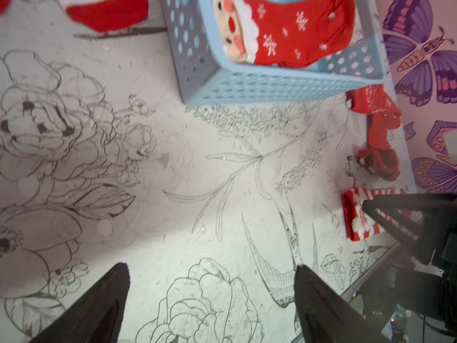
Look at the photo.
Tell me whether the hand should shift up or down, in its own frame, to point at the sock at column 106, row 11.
The gripper should go up.
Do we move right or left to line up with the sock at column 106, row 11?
Left!
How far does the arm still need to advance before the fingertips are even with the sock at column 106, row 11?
14.8 centimeters more.
